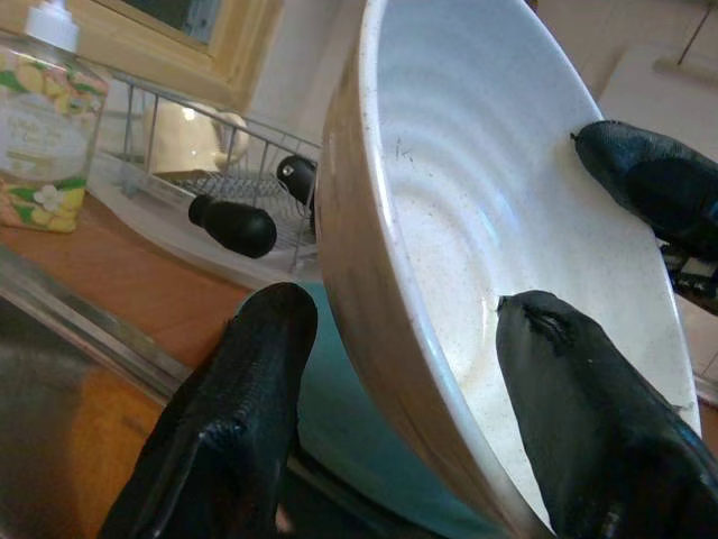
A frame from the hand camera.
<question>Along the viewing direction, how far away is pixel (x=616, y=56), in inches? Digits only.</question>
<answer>24.2</answer>
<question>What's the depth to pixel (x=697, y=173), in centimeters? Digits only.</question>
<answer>17.0</answer>
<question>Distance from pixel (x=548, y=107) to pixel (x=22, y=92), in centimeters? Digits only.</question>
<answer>33.0</answer>
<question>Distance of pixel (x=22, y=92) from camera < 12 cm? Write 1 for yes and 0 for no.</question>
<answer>0</answer>
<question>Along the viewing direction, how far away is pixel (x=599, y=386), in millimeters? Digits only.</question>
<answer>65</answer>
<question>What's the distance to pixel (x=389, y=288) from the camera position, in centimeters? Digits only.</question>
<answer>6.7</answer>
